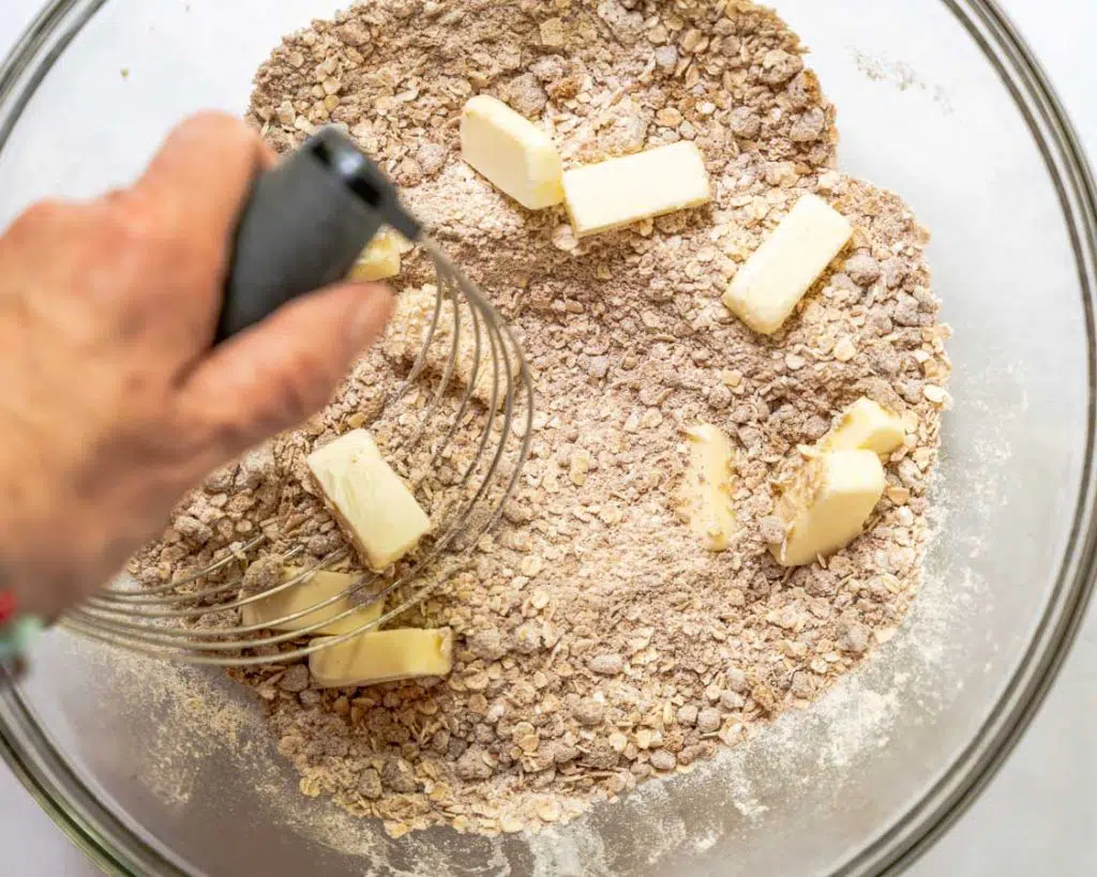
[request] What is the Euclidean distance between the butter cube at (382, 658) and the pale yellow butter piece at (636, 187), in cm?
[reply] 12.6 cm
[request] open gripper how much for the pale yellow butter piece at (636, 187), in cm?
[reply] 1.5 cm
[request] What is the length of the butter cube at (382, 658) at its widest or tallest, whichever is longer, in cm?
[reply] 3.4 cm
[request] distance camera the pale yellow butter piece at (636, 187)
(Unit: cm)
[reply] 36.4 cm
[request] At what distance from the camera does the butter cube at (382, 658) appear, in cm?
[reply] 35.6 cm
